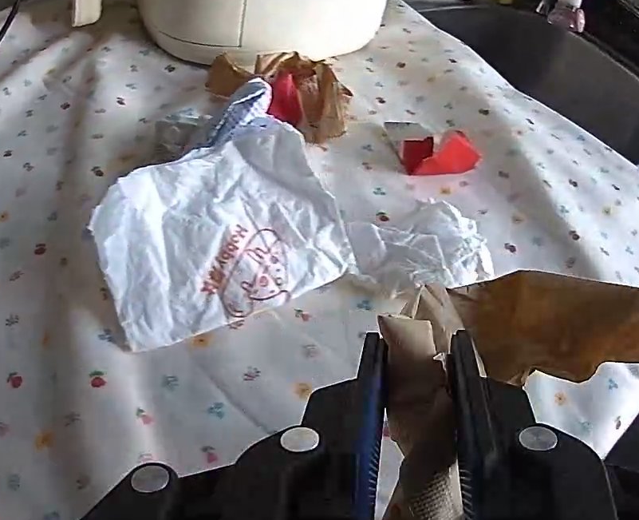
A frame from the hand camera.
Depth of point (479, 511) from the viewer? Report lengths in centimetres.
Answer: About 6.5 centimetres from the camera.
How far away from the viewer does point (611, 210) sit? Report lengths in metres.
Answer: Roughly 0.305 metres from the viewpoint.
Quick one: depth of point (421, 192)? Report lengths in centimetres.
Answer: It's about 29.8 centimetres away.
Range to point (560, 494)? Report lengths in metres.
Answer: Around 0.059 metres.
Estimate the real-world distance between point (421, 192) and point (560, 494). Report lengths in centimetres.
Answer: About 25.3 centimetres.
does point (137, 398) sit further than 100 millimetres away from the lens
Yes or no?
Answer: yes
